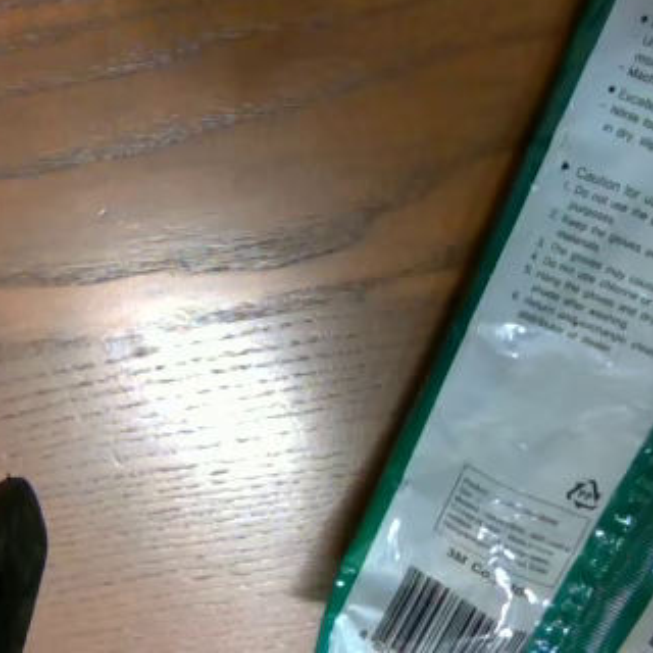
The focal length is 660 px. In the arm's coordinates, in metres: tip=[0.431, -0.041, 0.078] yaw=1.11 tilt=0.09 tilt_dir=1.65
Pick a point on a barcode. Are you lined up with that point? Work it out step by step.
Barcode: at (431, 623)
Going straight down, the gripper lands at: (333, 290)
Gap right in the picture: about 0.026 m
Gap up in the picture: about -0.090 m
Picture right, in the arm's axes = (cos(yaw), sin(yaw)) = (cos(1.11), sin(1.11)) = (0.445, 0.896)
Picture up, in the arm's axes = (-sin(yaw), cos(yaw)) = (-0.896, 0.445)
Move = gap right * picture right + gap up * picture up = 0.026 * (0.445, 0.896) + (-0.090) * (-0.896, 0.445) = (0.092, -0.017) m
Target = tip + move = (0.431, -0.041) + (0.092, -0.017) = (0.523, -0.058) m
Distance to move = sqrt(0.092^2 + (-0.017)^2) = 0.094 m
Lined up (within 0.02 m)? 0.094 >= 0.02, so no
